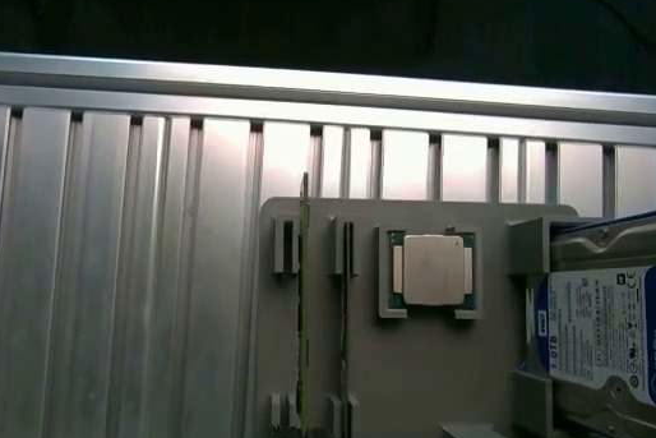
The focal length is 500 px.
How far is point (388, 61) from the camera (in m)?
1.23
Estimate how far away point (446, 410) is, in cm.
31.3
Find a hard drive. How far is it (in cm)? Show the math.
Position in the image: (609, 308)
Endpoints: (607, 222), (607, 436)
Apparent size = 436 - 222 = 214 px
Actual size ~ 10.2 cm
Distance from the camera = focal length * actual size / apparent size = 500 * 10.2 / 214 = 23.8 cm
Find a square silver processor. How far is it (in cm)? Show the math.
Position in the image: (434, 267)
Endpoints: (436, 235), (436, 304)
Apparent size = 304 - 235 = 69 px
Actual size ~ 4.2 cm
Distance from the camera = focal length * actual size / apparent size = 500 * 4.2 / 69 = 30.4 cm
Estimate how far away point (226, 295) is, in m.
0.32
